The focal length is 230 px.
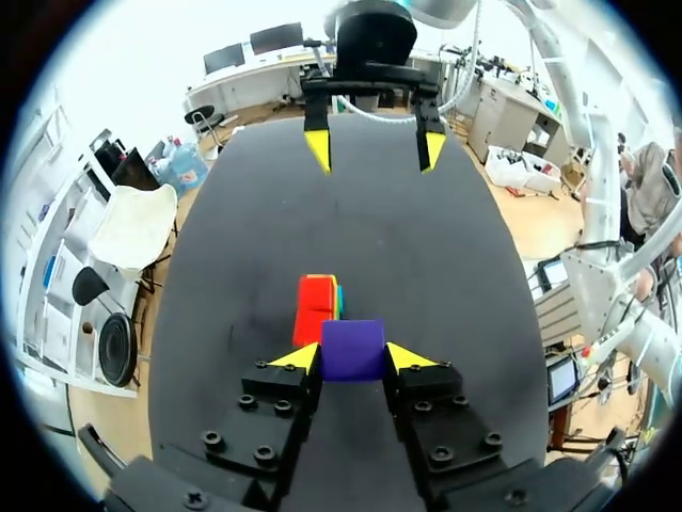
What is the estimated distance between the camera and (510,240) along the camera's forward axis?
0.345 metres

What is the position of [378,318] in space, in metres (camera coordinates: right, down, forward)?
(0.051, 0.085, 0.296)

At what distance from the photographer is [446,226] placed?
36.7 cm

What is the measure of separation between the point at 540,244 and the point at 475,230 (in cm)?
149.7

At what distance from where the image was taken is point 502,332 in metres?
0.264

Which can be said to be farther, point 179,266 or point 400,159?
point 400,159

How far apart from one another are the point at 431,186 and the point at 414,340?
30.9 centimetres

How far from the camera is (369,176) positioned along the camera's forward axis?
43.8cm

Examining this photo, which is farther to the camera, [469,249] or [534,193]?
[534,193]

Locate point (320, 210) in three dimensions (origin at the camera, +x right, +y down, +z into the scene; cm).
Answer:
(-3.7, -8.1, 39.8)

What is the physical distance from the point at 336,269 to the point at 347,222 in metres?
0.090

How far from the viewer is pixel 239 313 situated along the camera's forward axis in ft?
1.013

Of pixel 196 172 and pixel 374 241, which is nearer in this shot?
pixel 374 241

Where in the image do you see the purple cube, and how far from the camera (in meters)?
(353,351), 0.099 meters

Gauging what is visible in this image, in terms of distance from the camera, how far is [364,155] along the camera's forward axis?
478 millimetres

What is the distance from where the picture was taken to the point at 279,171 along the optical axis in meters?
0.468

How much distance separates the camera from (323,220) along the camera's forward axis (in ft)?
1.270

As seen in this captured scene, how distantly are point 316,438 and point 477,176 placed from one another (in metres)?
0.594
